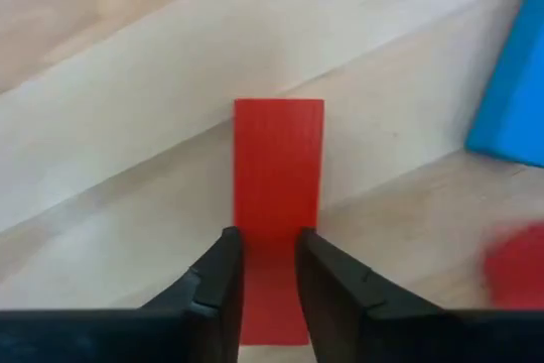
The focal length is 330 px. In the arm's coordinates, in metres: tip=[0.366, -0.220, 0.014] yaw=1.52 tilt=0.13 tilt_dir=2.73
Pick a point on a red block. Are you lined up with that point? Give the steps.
Red block: pixel (279, 172)
Where the gripper would land: (270, 241)
Error right in the picture ≈ 0.002 m
Error up in the picture ≈ 0.023 m
Picture right, in the arm's axes = (cos(yaw), sin(yaw)) = (cos(1.52), sin(1.52)) = (0.051, 0.999)
Picture up, in the arm's axes = (-sin(yaw), cos(yaw)) = (-0.999, 0.051)
Move = error right × picture right + error up × picture up = 0.002 × (0.051, 0.999) + 0.023 × (-0.999, 0.051) = (-0.023, 0.003) m
Goal = tip + move = (0.366, -0.220) + (-0.023, 0.003) = (0.343, -0.217) m
Length of the move = √((-0.023)² + 0.003²) = 0.023 m
Lined up (within 0.02 m)? 0.023 ≥ 0.02, so no
